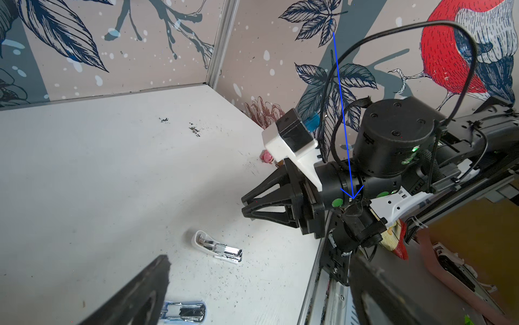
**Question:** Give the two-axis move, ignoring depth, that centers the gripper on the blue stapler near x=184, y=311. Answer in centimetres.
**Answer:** Move 10.9 cm left and 22.6 cm down.

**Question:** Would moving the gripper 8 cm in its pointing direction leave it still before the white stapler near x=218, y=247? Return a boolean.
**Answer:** true

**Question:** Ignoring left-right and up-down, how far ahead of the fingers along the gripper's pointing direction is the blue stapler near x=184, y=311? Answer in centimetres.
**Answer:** About 8.9 cm.

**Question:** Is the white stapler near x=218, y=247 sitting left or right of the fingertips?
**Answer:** Left.

